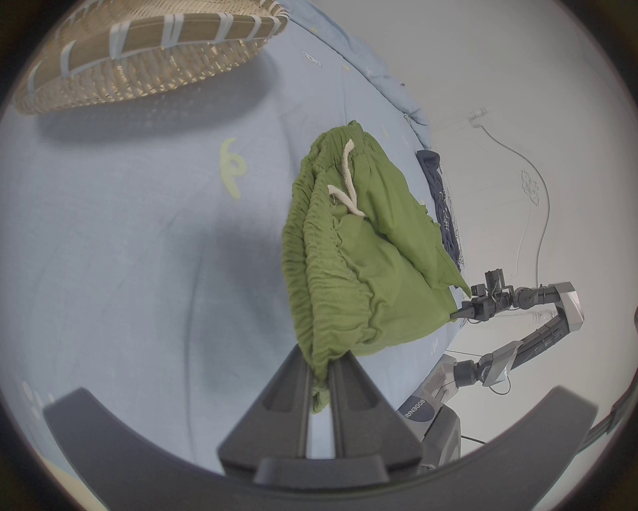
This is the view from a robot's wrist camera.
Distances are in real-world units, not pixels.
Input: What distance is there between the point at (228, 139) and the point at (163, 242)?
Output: My estimate is 9.4 cm.
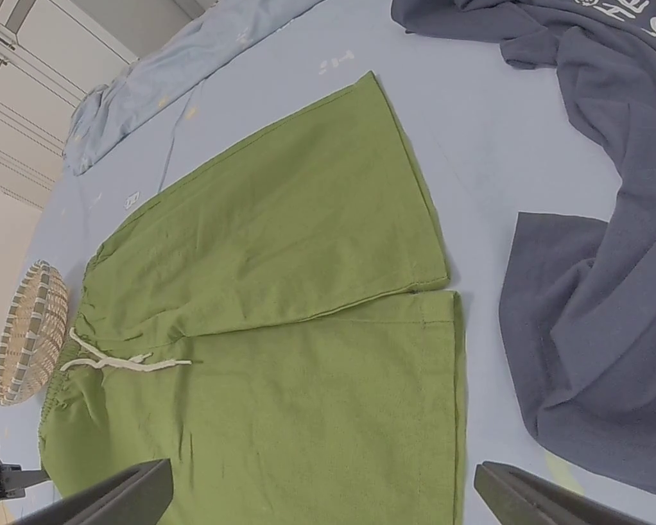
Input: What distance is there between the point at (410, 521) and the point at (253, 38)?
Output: My estimate is 72.8 cm.
